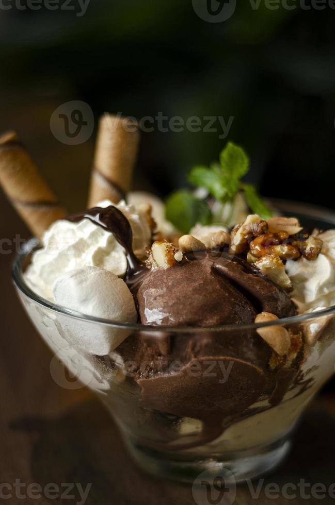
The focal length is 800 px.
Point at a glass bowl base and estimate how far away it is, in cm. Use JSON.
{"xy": [211, 466], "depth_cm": 29.9}
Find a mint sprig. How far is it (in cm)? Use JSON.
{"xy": [217, 188], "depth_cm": 33.5}
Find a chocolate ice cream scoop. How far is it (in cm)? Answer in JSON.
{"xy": [209, 293], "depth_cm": 26.4}
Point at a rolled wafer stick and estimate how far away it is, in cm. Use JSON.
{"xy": [114, 158], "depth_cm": 34.2}
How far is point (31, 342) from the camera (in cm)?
37.9
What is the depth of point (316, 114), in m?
0.48
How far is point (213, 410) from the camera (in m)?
0.27
